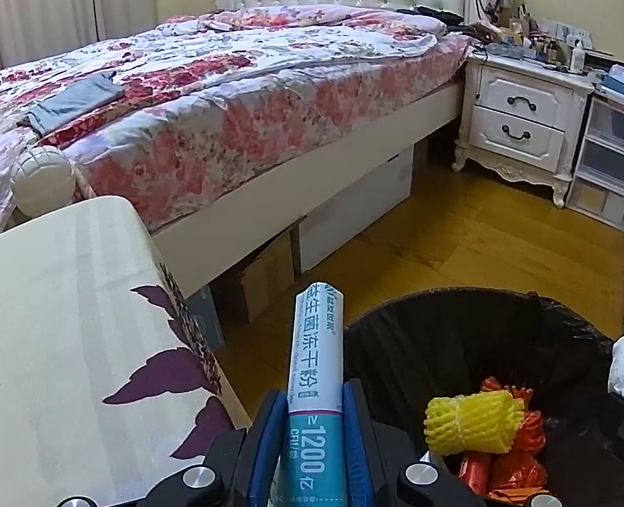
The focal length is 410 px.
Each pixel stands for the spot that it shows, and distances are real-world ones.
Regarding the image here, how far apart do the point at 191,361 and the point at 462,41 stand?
171.6 centimetres

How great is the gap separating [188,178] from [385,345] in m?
0.519

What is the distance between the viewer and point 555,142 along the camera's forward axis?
4.672 feet

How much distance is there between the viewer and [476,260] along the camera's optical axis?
1.267 metres

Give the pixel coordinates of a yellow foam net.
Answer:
(472, 423)

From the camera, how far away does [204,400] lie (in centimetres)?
17.1

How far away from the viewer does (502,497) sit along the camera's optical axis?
0.243 metres

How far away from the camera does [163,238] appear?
2.290 feet

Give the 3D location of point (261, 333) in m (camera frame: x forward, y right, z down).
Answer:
(1.033, -0.129, 0.204)

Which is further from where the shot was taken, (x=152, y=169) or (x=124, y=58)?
(x=124, y=58)

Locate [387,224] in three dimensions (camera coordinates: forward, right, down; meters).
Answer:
(1.436, 0.266, -0.106)

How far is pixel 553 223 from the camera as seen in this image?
4.747 feet

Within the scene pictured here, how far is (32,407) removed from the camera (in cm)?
15.6

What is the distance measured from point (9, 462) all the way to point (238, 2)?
2962 millimetres

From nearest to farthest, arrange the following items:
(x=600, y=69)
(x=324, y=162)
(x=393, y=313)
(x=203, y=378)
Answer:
(x=203, y=378) → (x=393, y=313) → (x=324, y=162) → (x=600, y=69)

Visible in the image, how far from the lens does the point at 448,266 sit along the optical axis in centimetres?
123.8

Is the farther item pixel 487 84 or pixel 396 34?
pixel 487 84

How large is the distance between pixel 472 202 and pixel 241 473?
1639 mm
